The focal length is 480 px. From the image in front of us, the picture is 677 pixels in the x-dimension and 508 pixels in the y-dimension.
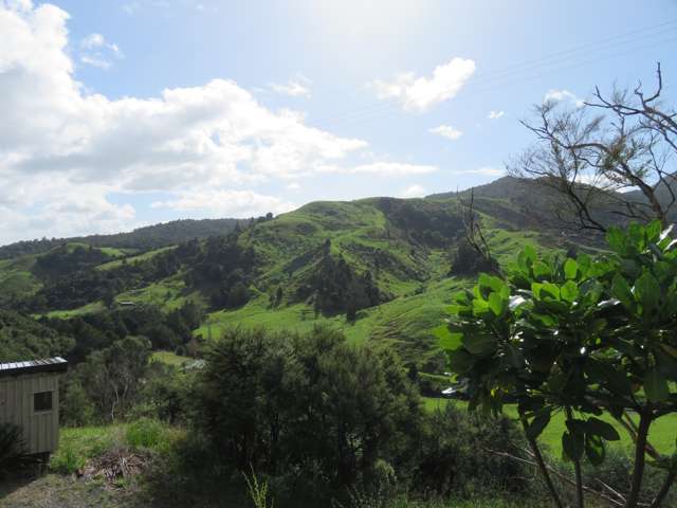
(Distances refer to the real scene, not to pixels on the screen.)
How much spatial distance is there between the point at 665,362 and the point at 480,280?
701mm

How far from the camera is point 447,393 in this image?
226 centimetres

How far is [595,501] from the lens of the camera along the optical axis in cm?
1016

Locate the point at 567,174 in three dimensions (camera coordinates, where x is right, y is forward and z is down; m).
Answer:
(3.99, 8.30, -1.39)

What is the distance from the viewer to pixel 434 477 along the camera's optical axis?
18500 mm

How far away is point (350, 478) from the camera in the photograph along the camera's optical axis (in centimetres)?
1351

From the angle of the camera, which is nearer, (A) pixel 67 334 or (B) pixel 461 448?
(B) pixel 461 448

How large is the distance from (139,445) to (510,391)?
10387mm

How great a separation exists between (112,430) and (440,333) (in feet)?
37.4

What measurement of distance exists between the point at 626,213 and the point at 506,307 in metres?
7.45

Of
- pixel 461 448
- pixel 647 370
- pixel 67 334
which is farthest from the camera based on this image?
pixel 67 334

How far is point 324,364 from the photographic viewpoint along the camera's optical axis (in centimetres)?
1393

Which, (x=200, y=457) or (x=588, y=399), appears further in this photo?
(x=200, y=457)

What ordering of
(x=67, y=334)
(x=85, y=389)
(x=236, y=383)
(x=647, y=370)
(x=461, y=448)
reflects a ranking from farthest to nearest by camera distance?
(x=67, y=334)
(x=85, y=389)
(x=461, y=448)
(x=236, y=383)
(x=647, y=370)

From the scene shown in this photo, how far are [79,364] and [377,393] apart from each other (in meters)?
48.9

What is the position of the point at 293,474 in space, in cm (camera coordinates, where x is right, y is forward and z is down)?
(-119, 1262, 584)

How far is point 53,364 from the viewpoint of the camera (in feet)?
29.6

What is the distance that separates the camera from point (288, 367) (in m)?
12.7

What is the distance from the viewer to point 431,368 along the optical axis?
56.6m

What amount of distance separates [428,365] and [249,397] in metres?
48.3

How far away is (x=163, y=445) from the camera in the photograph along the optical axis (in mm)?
10508

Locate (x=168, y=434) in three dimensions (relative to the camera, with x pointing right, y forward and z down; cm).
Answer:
(-393, 1102, 417)

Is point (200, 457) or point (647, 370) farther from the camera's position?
point (200, 457)
